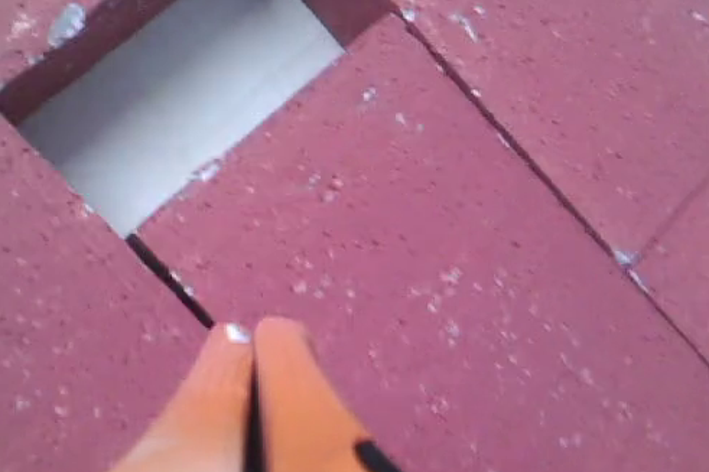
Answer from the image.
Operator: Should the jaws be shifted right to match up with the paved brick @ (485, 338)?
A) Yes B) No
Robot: A)
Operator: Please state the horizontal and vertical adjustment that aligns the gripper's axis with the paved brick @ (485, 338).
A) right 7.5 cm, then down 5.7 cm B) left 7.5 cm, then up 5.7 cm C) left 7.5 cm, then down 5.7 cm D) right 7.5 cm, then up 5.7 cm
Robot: A)
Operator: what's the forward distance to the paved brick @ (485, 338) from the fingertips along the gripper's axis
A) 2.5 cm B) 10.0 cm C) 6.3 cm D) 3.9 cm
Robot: B)
